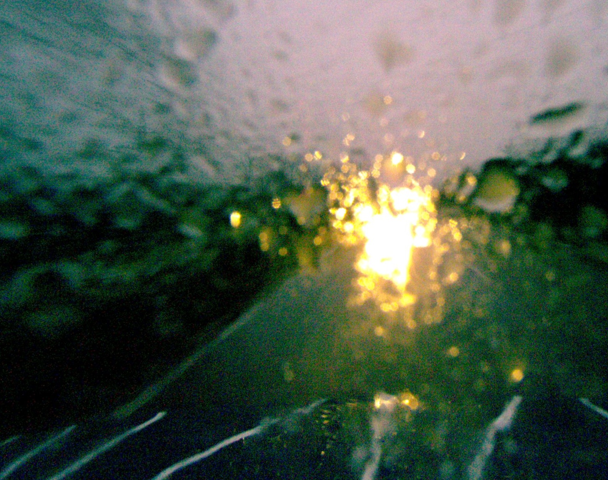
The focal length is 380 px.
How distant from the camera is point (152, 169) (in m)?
15.2

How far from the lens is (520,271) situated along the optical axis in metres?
8.07

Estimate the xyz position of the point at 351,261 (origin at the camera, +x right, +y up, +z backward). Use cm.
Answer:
(147, -61, -1134)

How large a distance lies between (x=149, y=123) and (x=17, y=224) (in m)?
13.6

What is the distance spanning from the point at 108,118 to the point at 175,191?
3.16m

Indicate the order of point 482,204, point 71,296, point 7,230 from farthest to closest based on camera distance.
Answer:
point 482,204, point 7,230, point 71,296

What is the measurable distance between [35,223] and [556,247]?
27453 millimetres

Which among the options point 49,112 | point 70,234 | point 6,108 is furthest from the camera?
point 70,234

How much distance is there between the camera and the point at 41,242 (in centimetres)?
2729

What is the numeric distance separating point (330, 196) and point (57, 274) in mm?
29237

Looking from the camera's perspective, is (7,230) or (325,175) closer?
(7,230)

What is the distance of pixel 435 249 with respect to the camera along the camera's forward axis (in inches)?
487

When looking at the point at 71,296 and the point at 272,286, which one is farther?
the point at 71,296

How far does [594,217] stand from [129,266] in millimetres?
26398

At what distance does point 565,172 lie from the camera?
2033 cm

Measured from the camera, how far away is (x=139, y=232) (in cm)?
3618

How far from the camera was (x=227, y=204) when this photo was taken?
62.3 feet

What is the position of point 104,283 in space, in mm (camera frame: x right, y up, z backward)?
(-9163, -1949, -21286)

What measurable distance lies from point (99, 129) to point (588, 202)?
22448mm

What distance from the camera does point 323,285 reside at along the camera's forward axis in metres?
8.10

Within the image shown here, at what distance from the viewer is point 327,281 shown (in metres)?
8.59

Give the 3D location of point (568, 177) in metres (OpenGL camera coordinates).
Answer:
(16.25, 3.72, -20.35)
